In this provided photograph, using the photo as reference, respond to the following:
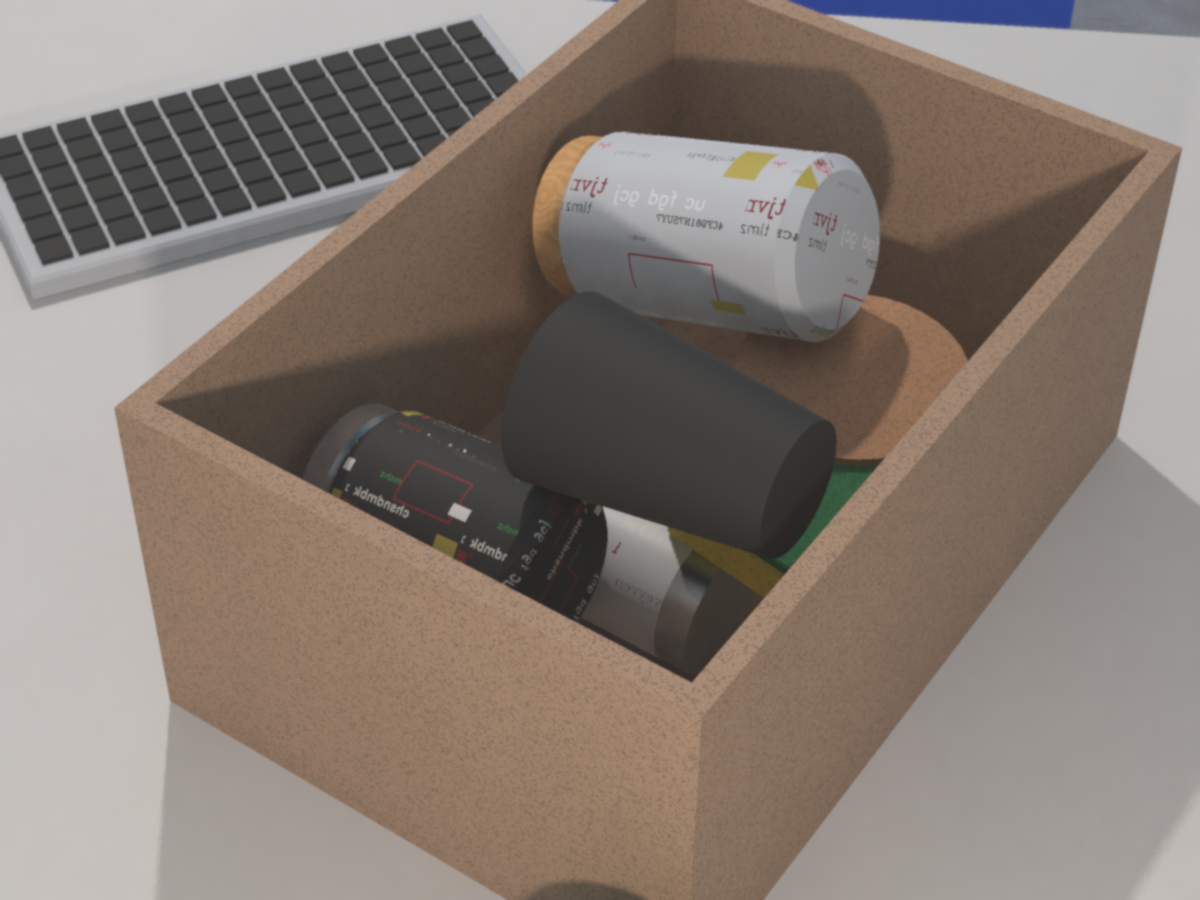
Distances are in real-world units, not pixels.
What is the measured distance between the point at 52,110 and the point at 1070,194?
0.583 m

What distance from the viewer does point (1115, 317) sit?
997mm

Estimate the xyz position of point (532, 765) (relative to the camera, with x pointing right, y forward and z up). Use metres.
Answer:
(-0.024, 0.829, -0.114)

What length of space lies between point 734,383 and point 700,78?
294mm

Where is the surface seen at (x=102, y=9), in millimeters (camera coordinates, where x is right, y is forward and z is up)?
(-293, 1350, 260)

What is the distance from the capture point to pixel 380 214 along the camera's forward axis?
3.078 ft

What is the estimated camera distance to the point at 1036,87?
1.300 m

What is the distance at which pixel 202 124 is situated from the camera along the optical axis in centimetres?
124.0

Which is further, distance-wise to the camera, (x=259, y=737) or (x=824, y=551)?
(x=259, y=737)

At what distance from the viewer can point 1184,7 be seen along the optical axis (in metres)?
2.551

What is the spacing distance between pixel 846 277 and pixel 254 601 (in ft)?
0.925

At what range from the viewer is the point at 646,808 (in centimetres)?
80.1

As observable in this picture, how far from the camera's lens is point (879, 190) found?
1075mm

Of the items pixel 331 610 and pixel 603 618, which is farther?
pixel 603 618

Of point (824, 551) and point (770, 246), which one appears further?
point (770, 246)

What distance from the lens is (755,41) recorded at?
3.497 ft

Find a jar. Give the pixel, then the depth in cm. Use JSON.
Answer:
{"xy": [710, 232], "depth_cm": 94.2}

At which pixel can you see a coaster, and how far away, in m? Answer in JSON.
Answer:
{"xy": [861, 374], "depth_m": 0.973}

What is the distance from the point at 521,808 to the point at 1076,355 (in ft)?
1.019
